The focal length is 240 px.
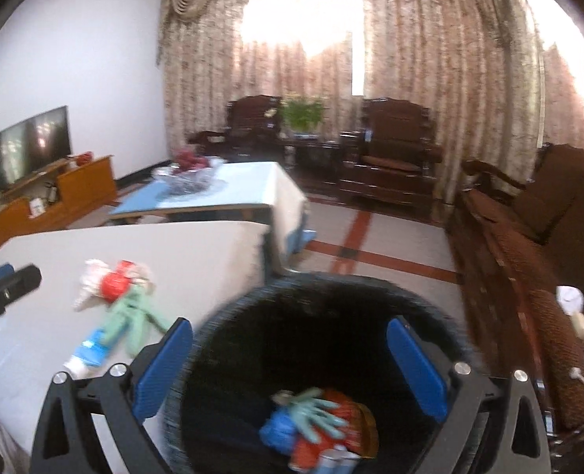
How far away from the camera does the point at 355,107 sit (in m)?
2.27

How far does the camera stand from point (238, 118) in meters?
2.62

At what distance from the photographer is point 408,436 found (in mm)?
216

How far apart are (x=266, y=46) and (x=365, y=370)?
320.4 centimetres

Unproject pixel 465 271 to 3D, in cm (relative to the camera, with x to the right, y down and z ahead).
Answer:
(89.0, 16.3, 99.3)

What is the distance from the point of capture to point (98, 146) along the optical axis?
2312 mm

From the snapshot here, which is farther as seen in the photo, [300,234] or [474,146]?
[474,146]

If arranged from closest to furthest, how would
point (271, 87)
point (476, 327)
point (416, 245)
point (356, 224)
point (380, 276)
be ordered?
point (476, 327)
point (380, 276)
point (416, 245)
point (356, 224)
point (271, 87)

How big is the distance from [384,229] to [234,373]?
5.036 ft

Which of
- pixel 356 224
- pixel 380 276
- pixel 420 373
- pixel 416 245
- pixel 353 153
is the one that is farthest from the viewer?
pixel 353 153

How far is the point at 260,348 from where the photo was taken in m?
0.30

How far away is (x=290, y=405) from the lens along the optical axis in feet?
1.05

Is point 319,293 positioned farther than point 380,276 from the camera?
No

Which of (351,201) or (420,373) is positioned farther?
(351,201)

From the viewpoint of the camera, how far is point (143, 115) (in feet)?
9.54

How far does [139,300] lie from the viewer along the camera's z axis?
0.29 metres

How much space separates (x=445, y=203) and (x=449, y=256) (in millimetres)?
1157

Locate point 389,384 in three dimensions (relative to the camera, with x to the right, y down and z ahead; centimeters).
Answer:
(14.9, 22.1, 29.4)

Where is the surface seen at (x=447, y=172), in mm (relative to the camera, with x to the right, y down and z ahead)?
(1641, -702, 2114)

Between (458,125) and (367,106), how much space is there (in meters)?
0.99

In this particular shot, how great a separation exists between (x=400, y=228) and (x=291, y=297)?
5.017 ft

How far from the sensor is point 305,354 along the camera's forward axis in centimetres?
33.8

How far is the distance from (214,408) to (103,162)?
3220mm
